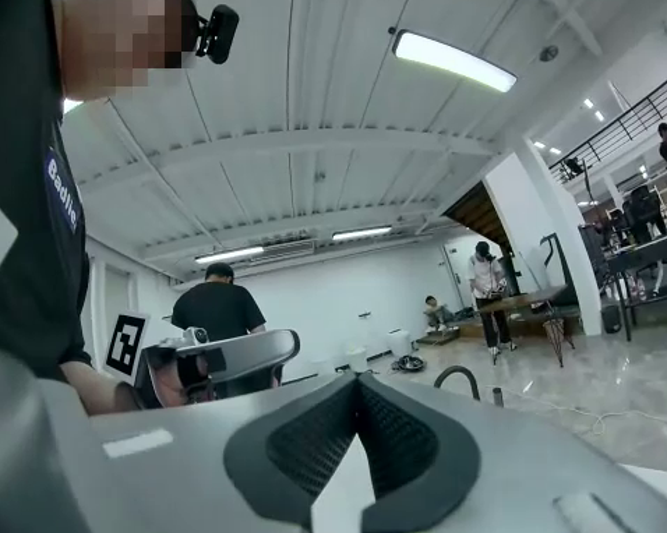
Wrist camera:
Depth to the spot at 469,226, please. 4.28 m or so.
What is the direct line distance between the spot at 537,385 and the spot at 551,235? Close to 2.22 m.
Need the farther of the spot at 537,385 and the spot at 388,193 from the camera. The spot at 388,193 is deeper.
If I'm looking through this camera, how far away is the spot at 540,205? I'd estimate 2.24 m.
Please identify which of the spot at 295,269 and the spot at 551,235 is nearest the camera. The spot at 551,235 is in front.
What depth does the camera see the spot at 355,302 at? The depth is 4.71 m.
